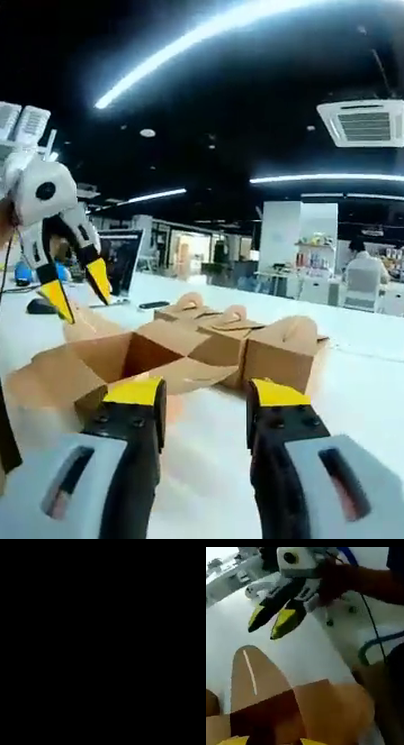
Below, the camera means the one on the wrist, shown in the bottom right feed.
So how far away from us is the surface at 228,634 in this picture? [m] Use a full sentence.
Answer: Seen from the camera, the surface at 228,634 lies at a depth of 0.503 meters.
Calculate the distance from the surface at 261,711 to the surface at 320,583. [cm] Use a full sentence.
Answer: Taking depth into account, the surface at 261,711 and the surface at 320,583 are 21.2 centimeters apart.
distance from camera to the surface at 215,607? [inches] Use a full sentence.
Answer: The depth of the surface at 215,607 is 30.9 inches.
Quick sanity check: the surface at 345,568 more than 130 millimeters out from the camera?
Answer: yes
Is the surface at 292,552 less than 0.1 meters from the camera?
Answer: no
